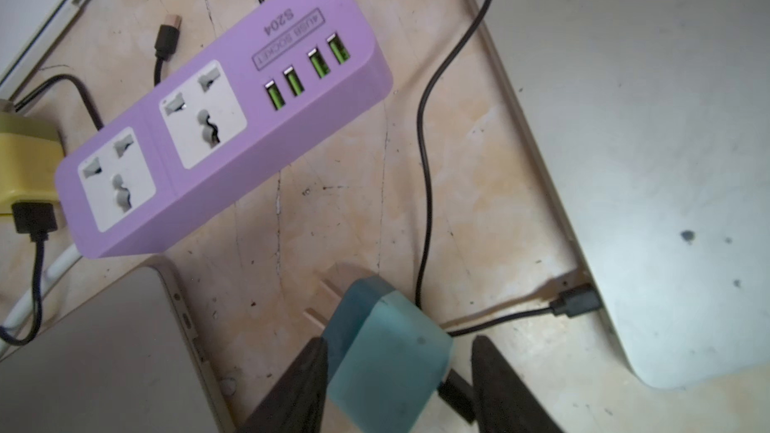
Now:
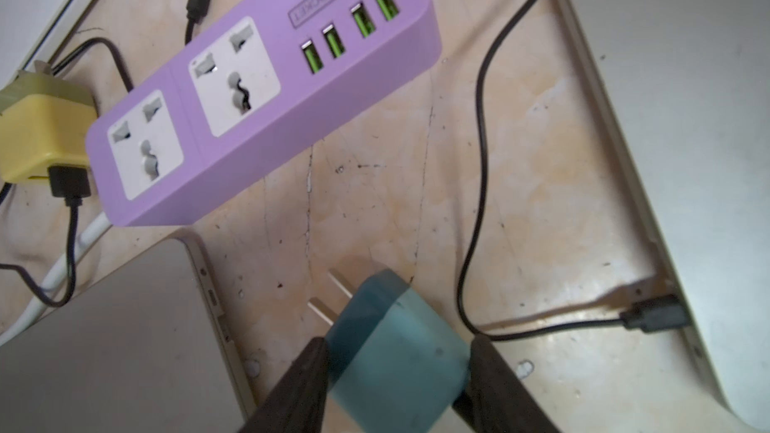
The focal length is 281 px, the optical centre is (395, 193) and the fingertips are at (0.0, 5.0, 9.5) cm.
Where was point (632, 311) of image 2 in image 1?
[558, 300]
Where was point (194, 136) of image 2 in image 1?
[165, 169]
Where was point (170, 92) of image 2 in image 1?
[141, 129]
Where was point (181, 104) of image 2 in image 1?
[152, 140]
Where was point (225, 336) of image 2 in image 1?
[200, 357]
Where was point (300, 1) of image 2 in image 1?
[263, 47]
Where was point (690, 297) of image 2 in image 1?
[599, 284]
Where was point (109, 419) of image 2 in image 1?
out of view
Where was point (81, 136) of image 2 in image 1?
[49, 172]
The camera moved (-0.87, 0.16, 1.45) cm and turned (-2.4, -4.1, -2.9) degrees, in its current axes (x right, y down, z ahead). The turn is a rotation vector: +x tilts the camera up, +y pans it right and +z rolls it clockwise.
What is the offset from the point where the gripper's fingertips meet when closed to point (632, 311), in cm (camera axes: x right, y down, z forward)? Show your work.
In image 1: (558, 300)
Lens distortion: small
With the camera's turn undone = (558, 300) rotated by (2.4, 4.1, 2.9) degrees = (578, 300)
Shift in x = 578 − 632 = -54 px
Pixels from centre = 578 − 395 = 183 px
Depth = (focal length × move right − pixels from centre × move ahead) ÷ shift = (281 × (-0.87) − 183 × 1.45) ÷ (-54) = (-244.47 − 265.35) ÷ (-54) = -509.82 ÷ (-54) = 9.4 cm
Right of the camera ≈ 8.0 cm
Down from the camera ≈ 3.7 cm
Offset = (right, down, depth) − fingertips = (8.0, 3.7, 9.4) − (0.0, 5.0, 9.5) = (8.0, -1.3, -0.1) cm
Between the fingers? no
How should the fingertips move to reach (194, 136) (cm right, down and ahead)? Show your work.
In image 1: (165, 169)
Lens distortion: small, but non-square pixels can throw off triangulation
Depth ≈ 11.1 cm
Right of the camera ≈ -8.0 cm
Down from the camera ≈ -2.1 cm
Offset = (right, down, depth) − fingertips = (-8.0, -2.1, 11.1) − (0.0, 5.0, 9.5) = (-8.0, -7.1, 1.6) cm
Between the fingers? no
